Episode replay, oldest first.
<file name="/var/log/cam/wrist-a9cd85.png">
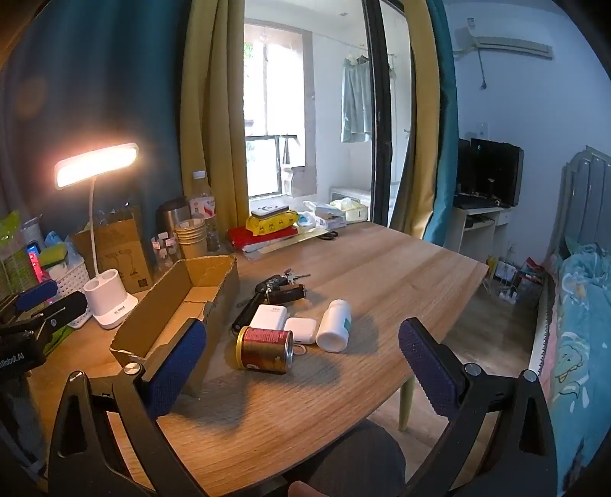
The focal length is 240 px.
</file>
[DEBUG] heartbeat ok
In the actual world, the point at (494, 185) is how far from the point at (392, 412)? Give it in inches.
62.1 inches
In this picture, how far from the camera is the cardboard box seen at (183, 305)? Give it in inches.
15.7 inches
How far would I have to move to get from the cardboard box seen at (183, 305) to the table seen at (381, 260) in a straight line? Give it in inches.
17.3 inches
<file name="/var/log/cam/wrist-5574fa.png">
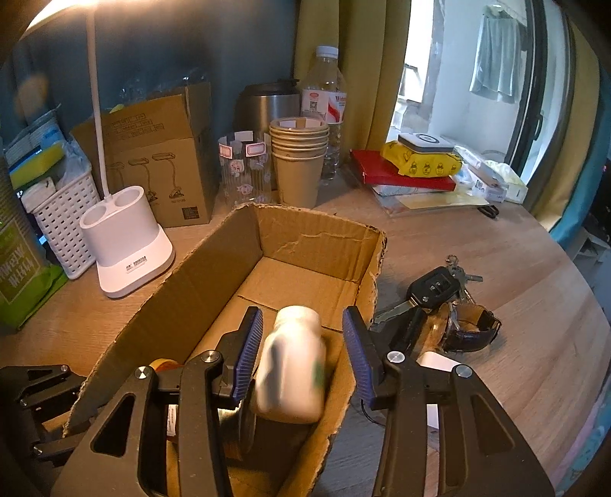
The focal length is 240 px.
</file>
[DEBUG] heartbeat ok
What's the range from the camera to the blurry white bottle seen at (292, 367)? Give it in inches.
4.8 inches
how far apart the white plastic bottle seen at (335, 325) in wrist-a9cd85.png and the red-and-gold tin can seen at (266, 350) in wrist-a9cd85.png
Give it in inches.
3.8 inches
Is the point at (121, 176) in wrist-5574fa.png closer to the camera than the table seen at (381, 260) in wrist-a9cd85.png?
yep
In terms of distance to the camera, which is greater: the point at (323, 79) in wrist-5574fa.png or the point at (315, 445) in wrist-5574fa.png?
the point at (323, 79) in wrist-5574fa.png
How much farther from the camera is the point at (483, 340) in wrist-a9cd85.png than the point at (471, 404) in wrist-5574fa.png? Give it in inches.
38.1 inches
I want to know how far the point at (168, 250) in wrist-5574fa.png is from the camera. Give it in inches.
9.3 inches
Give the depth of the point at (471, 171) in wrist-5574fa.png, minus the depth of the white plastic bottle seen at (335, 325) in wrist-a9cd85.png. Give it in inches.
3.3 inches
